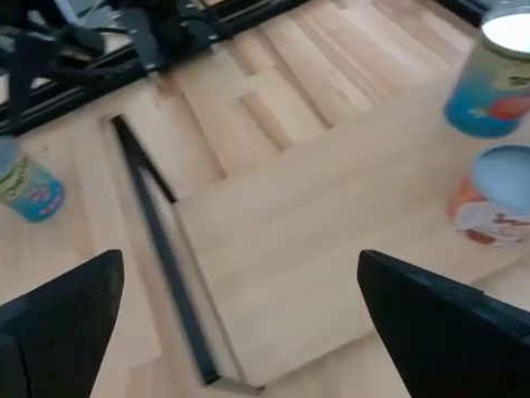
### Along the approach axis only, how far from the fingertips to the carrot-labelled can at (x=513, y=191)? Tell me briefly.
0.153 m or so.

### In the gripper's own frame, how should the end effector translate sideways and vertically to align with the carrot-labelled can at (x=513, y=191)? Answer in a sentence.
Go 0.212 m to the right and 0.029 m down.

